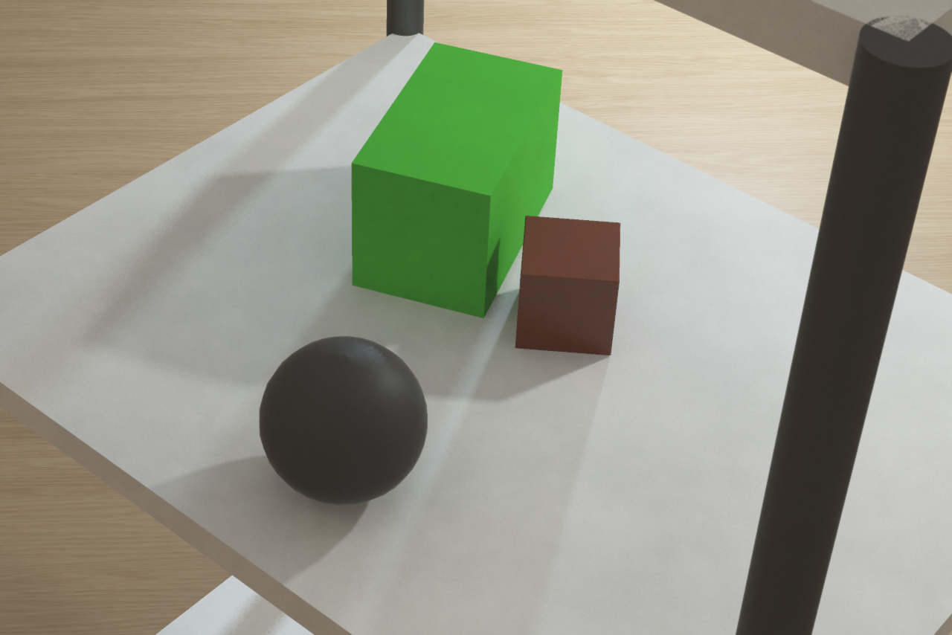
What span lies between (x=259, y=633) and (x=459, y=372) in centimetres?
31.2

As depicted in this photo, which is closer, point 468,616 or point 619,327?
point 468,616

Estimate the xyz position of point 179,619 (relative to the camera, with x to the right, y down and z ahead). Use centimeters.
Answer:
(-15.3, 15.6, 93.0)

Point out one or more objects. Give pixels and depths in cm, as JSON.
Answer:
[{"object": "block", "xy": [568, 285], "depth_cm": 65.8}]

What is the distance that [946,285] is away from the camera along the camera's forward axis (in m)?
1.189

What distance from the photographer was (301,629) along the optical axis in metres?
0.929

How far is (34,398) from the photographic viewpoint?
64.9 centimetres

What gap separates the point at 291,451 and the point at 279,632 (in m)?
0.366

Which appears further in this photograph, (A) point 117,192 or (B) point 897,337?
(A) point 117,192

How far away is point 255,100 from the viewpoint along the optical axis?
1322mm

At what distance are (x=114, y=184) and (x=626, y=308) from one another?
0.624m

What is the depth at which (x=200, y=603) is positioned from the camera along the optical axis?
0.939m

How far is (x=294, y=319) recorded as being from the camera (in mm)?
687

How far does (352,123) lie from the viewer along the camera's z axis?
2.589 feet

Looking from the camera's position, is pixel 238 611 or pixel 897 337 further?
pixel 238 611

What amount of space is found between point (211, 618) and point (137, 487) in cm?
32.6

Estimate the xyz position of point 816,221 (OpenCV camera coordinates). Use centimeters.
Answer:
(23.4, -6.6, 123.7)

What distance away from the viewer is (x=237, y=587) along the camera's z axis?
0.949 metres
